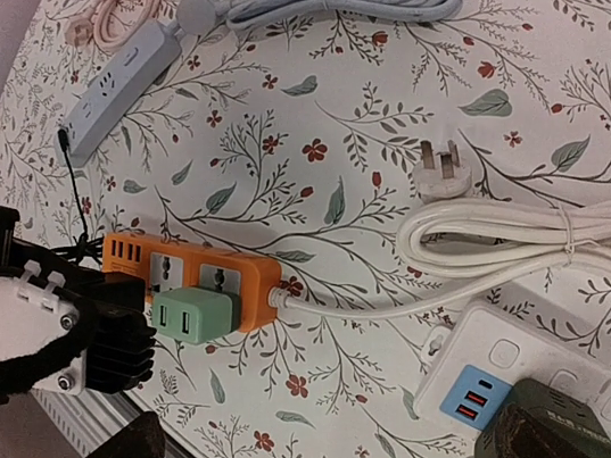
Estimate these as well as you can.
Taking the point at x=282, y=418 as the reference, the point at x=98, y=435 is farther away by 8.8 centimetres.
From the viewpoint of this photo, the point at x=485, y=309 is 19.5 centimetres away.
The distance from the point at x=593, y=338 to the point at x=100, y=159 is 44.4 centimetres.
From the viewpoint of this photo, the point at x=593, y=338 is 19.1 centimetres away.
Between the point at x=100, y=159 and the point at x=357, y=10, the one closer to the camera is the point at x=357, y=10.
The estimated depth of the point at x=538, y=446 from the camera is 6.6 centimetres.
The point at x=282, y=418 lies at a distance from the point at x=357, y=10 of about 30.4 centimetres.
